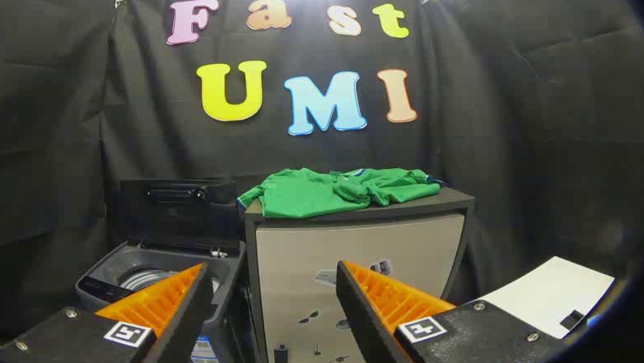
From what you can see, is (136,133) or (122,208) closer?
(122,208)

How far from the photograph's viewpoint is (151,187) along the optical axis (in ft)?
2.077

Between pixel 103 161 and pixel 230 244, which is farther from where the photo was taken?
pixel 103 161

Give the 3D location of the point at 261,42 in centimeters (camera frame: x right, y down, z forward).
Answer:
(-27.5, -76.9, 112.9)

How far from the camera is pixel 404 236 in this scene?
437 mm

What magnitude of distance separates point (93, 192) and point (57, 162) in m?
0.226

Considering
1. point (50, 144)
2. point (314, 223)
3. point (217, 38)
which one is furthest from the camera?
point (217, 38)

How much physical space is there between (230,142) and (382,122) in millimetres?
716

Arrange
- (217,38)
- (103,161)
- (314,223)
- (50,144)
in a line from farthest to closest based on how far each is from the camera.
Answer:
(217,38) > (103,161) > (50,144) > (314,223)

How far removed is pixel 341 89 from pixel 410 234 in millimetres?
963

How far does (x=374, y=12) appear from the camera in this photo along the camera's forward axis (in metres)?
1.216

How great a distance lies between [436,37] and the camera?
124.2 cm

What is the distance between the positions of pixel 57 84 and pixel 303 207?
107.7 centimetres

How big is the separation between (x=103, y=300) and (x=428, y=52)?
176.6 centimetres

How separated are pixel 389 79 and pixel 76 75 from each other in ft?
4.755

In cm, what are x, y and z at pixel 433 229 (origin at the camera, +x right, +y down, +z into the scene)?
(19.6, 9.9, 44.1)

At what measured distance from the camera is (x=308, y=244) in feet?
1.392

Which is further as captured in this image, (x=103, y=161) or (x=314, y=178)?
(x=103, y=161)

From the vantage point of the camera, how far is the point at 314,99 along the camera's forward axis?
3.918 feet

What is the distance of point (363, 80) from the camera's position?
47.64 inches

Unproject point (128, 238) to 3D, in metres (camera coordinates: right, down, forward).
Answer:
(-0.568, 0.218, 0.653)

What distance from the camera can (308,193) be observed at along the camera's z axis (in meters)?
0.501

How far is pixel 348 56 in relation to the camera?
119.6 cm
